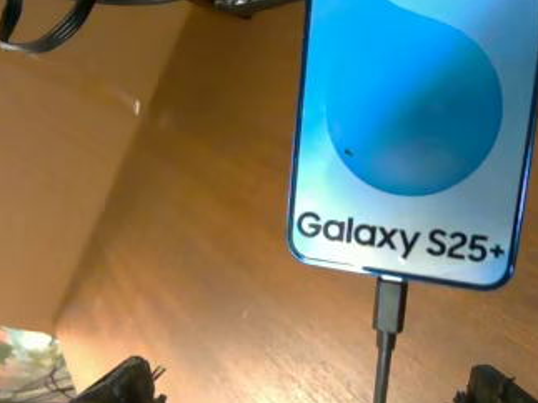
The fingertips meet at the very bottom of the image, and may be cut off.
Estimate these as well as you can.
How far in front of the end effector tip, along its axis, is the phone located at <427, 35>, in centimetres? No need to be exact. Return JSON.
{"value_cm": 10}
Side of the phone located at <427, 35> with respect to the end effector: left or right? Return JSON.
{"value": "right"}
